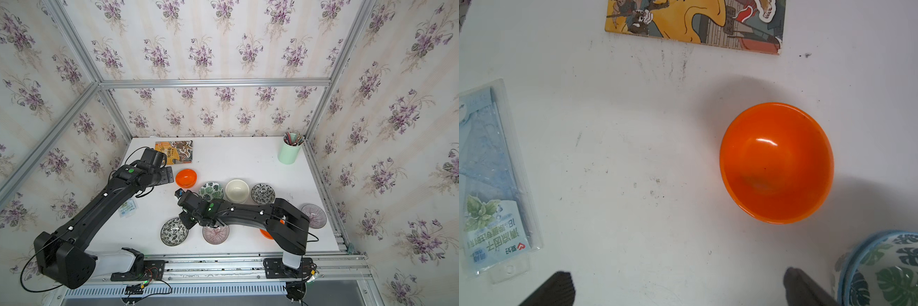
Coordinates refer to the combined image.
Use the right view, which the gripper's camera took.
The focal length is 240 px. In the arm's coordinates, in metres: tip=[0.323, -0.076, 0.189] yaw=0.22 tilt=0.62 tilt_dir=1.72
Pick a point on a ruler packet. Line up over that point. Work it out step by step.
Ruler packet: at (487, 181)
Going straight down, the gripper lands at: (672, 218)
Gap right in the picture ≈ -0.218 m
Gap up in the picture ≈ 0.042 m
Picture right, in the arm's axes = (cos(yaw), sin(yaw)) = (cos(0.22), sin(0.22)) = (0.976, 0.218)
Picture up, in the arm's axes = (-sin(yaw), cos(yaw)) = (-0.218, 0.976)
Move = gap right · picture right + gap up · picture up = -0.218 · (0.976, 0.218) + 0.042 · (-0.218, 0.976) = (-0.222, -0.007) m
Goal = tip + move = (0.323, -0.076) + (-0.222, -0.007) = (0.101, -0.083) m
Length of the move = √((-0.222)² + (-0.007)²) = 0.222 m
Lined up to begin with (within 0.02 m)? 0.222 ≥ 0.02, so no
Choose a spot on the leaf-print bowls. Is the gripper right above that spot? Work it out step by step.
Leaf-print bowls: at (915, 300)
Going straight down, the gripper lands at: (672, 218)
Gap right in the picture ≈ 0.245 m
Gap up in the picture ≈ -0.073 m
Picture right, in the arm's axes = (cos(yaw), sin(yaw)) = (cos(0.22), sin(0.22)) = (0.976, 0.218)
Picture up, in the arm's axes = (-sin(yaw), cos(yaw)) = (-0.218, 0.976)
Move = gap right · picture right + gap up · picture up = 0.245 · (0.976, 0.218) + (-0.073) · (-0.218, 0.976) = (0.255, -0.018) m
Goal = tip + move = (0.323, -0.076) + (0.255, -0.018) = (0.578, -0.094) m
Length of the move = √(0.255² + (-0.018)²) = 0.256 m
Lined up (within 0.02 m)? 0.256 ≥ 0.02, so no
